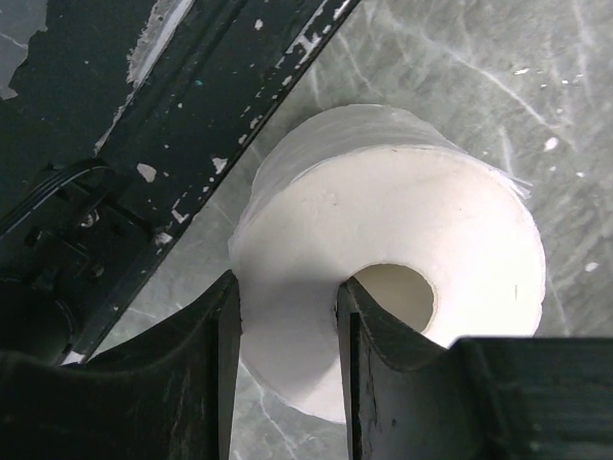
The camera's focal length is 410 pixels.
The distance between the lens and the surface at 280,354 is 15 centimetres.
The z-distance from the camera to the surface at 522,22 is 20 centimetres.
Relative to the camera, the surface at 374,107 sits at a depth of 21 centimetres.
